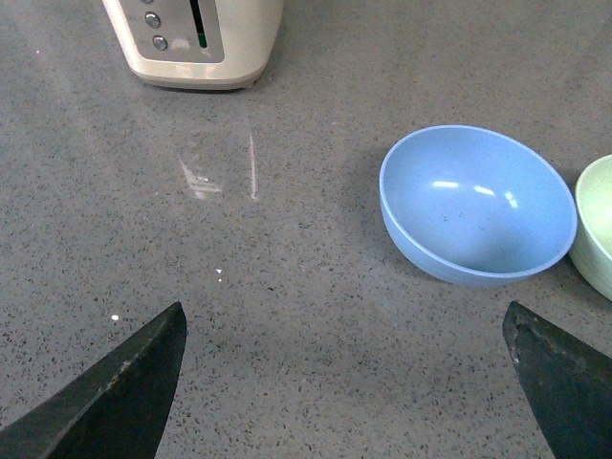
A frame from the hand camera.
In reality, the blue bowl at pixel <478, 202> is 132mm wide.
